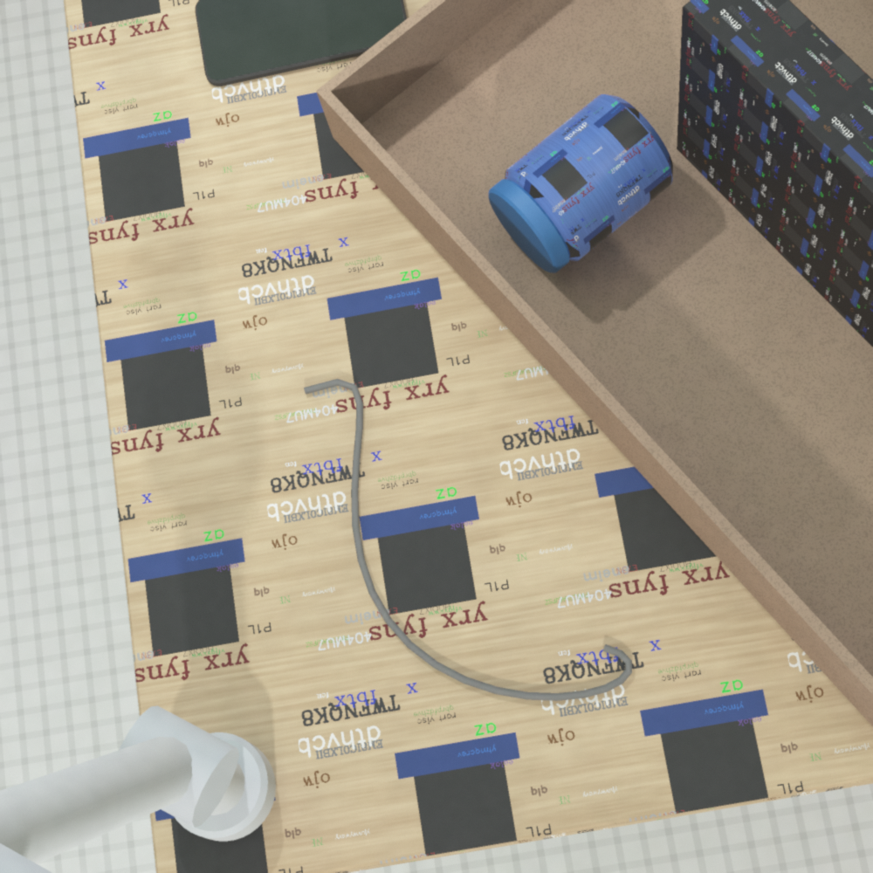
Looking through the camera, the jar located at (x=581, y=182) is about 1.24 meters away.
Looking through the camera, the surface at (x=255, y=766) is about 1.19 meters away.
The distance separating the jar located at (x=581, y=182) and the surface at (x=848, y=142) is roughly 0.21 meters.
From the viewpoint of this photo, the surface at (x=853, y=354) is 1.26 meters away.
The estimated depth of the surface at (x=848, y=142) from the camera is 1.09 meters.
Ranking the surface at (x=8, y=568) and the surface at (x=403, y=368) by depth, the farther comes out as the surface at (x=8, y=568).
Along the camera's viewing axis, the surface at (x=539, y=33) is 1.36 meters out.
